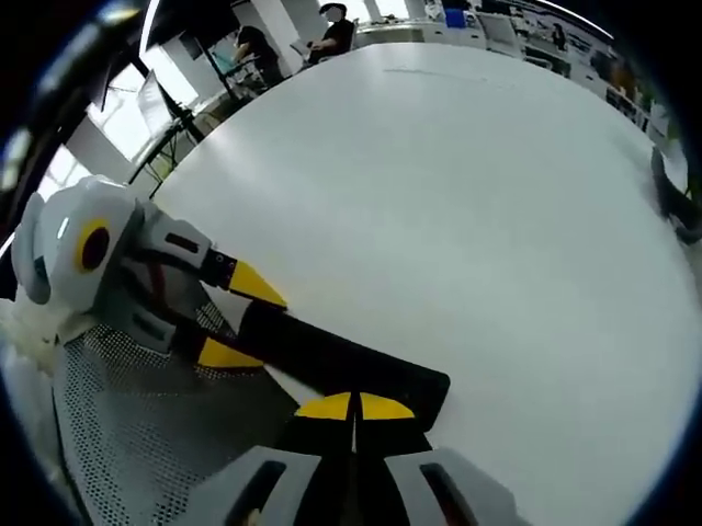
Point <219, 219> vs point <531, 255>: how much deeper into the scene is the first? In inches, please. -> From the viewpoint, point <219, 219> is farther than point <531, 255> by approximately 4.9 inches.
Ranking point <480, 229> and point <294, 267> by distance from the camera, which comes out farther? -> Measured from the camera, the farther of point <480, 229> and point <294, 267> is point <294, 267>.
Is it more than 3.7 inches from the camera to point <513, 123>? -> yes
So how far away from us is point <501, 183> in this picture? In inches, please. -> The distance from the camera to point <501, 183> comes out to 6.7 inches.
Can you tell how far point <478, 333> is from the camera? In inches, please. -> Point <478, 333> is at a depth of 5.2 inches.
